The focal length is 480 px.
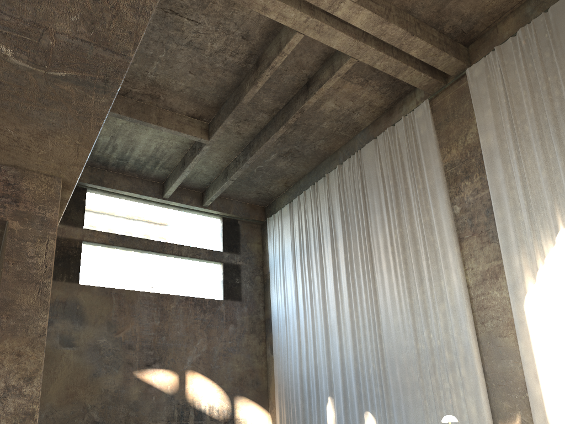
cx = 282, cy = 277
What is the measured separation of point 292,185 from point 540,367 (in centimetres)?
1050

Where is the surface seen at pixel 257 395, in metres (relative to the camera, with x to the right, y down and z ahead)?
(-0.83, 3.97, 16.33)

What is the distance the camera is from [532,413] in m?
8.65

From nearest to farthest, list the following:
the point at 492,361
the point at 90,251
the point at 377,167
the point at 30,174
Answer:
the point at 30,174 < the point at 492,361 < the point at 377,167 < the point at 90,251

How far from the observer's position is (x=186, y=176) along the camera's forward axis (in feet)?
48.9

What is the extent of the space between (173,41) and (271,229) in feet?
26.3

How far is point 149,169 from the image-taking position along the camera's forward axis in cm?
1542

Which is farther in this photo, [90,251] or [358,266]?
[90,251]

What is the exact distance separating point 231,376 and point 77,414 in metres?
4.82

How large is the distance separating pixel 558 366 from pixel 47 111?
8.43 meters

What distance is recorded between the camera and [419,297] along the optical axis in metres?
11.1

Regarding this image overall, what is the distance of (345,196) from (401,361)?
16.9ft

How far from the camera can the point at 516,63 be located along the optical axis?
9.77 meters

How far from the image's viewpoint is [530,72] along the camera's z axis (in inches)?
375

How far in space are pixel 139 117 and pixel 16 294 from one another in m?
8.74

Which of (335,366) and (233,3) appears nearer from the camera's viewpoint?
(233,3)

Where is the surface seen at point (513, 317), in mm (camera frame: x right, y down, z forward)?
(4370, 747, 9155)

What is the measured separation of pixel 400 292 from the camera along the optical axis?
11739 mm

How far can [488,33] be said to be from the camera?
10677mm

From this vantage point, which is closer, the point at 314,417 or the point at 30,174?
the point at 30,174

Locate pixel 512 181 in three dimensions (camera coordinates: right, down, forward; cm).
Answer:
(456, -191, 961)

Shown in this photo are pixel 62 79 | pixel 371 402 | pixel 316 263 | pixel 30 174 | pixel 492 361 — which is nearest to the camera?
pixel 62 79

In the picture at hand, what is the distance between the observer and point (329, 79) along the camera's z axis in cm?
1114
